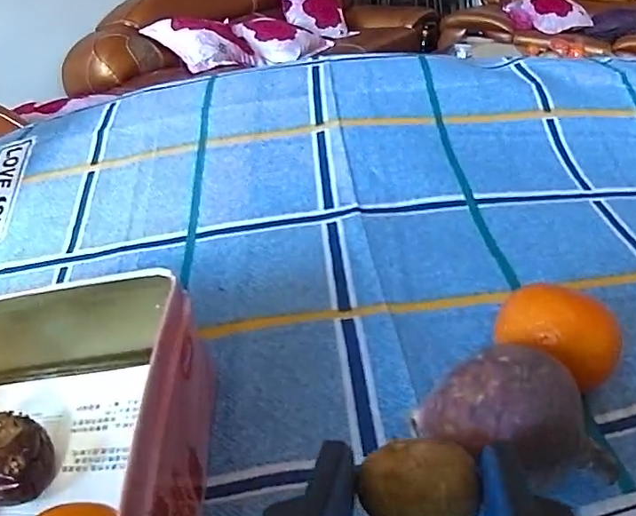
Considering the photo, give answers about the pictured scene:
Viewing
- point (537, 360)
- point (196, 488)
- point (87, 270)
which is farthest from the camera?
point (87, 270)

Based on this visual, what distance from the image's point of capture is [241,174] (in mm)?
324

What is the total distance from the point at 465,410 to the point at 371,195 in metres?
0.183

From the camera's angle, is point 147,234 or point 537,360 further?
point 147,234

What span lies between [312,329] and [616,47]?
123.43 inches

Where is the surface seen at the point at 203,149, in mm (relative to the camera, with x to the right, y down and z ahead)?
(-74, -70, 341)

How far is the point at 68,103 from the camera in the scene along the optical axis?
4.298 ft

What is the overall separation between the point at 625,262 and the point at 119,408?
24.1 centimetres

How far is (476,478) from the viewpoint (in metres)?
0.107

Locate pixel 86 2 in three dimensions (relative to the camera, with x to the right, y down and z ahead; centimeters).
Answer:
(-114.8, -123.0, 223.6)

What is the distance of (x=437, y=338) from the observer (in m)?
0.211

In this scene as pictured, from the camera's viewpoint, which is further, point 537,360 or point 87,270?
point 87,270

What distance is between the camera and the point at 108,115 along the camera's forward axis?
37.3cm

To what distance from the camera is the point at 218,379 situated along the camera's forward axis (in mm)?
210

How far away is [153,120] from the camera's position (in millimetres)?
363

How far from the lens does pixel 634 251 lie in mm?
244

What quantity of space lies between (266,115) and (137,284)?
193mm

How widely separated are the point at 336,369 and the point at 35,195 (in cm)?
25.3

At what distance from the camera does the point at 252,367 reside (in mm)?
212

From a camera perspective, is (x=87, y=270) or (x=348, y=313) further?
(x=87, y=270)

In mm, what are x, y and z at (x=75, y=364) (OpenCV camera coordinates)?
(-110, 44, 222)

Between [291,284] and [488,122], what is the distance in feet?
0.601

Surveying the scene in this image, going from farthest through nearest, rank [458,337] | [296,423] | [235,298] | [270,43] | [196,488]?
1. [270,43]
2. [235,298]
3. [458,337]
4. [296,423]
5. [196,488]
